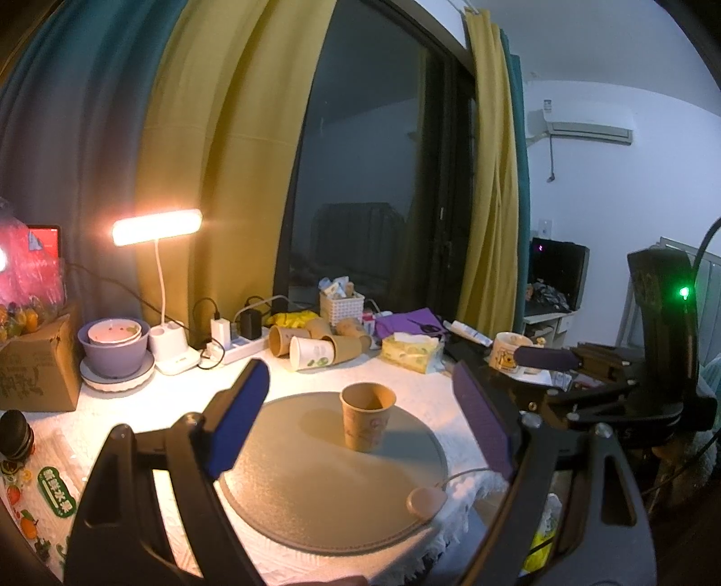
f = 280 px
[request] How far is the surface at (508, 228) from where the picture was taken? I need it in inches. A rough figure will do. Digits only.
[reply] 45
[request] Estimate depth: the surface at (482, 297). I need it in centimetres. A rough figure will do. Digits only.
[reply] 120
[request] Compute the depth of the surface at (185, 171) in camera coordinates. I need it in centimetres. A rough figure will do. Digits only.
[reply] 42
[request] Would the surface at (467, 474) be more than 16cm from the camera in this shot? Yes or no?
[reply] yes
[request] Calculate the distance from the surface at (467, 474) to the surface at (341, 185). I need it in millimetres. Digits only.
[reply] 867
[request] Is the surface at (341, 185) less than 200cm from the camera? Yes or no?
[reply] yes
